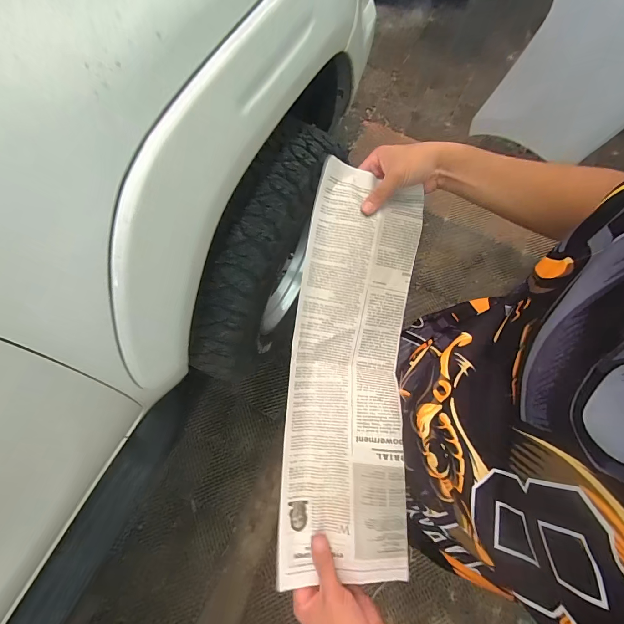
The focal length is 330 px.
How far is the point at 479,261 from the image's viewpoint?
4.928ft

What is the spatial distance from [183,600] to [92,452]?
58.8 cm

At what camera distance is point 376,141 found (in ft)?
5.537

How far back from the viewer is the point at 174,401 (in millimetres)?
1234

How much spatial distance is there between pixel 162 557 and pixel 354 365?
1.165 meters

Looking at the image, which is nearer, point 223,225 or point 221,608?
point 223,225

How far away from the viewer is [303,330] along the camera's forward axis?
17.44 inches

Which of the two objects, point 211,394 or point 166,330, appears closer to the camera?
point 166,330

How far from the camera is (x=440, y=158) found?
40.6 cm

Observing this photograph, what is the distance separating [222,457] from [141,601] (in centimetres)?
48.4

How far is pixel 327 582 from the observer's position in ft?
1.270

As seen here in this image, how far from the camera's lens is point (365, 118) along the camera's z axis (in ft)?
5.741

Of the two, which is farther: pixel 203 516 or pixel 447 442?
pixel 203 516

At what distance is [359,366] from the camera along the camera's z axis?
0.457 meters

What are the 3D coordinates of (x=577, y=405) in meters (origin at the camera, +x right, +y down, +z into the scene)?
(0.173, 0.061, 0.212)

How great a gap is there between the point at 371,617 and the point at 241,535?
0.952m

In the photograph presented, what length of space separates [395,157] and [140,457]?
126.7 cm

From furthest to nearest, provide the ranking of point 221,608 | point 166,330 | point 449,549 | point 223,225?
point 221,608
point 223,225
point 166,330
point 449,549

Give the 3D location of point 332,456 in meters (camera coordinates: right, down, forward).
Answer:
(0.026, 0.185, 0.418)

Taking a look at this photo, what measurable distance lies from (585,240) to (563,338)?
7.8 centimetres

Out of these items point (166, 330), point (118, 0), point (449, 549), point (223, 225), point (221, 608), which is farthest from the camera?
point (221, 608)

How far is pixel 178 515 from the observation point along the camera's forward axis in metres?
1.168

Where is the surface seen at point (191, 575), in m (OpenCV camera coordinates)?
(-0.415, 0.907, 1.121)
